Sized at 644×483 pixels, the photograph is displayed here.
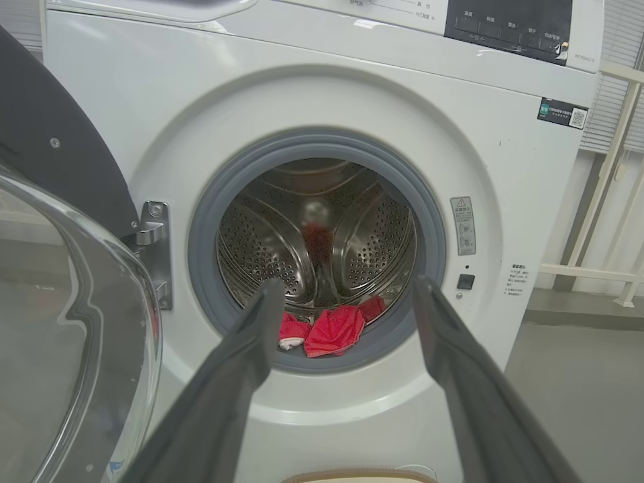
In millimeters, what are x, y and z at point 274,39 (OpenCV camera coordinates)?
(-46, -197, 314)

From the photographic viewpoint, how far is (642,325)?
124.6 cm

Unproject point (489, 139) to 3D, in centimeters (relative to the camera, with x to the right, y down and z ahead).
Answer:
(18.9, -11.5, 35.3)

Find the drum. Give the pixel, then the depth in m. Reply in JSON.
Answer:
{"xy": [347, 285], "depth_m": 0.749}

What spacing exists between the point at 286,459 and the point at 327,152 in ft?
1.434

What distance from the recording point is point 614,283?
142.5 cm

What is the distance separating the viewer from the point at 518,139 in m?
0.354

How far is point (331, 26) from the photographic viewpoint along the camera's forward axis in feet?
1.027

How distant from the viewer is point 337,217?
71.2cm

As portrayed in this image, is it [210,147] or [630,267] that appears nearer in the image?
[210,147]

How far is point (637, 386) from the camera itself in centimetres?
92.2

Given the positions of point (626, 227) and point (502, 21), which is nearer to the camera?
point (502, 21)

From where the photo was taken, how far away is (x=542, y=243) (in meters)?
0.399

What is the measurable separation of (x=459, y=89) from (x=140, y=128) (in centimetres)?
33.2

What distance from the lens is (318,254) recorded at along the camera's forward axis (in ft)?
2.485

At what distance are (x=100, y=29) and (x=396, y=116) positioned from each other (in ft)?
0.975

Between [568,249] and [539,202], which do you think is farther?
[568,249]

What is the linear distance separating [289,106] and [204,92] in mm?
84
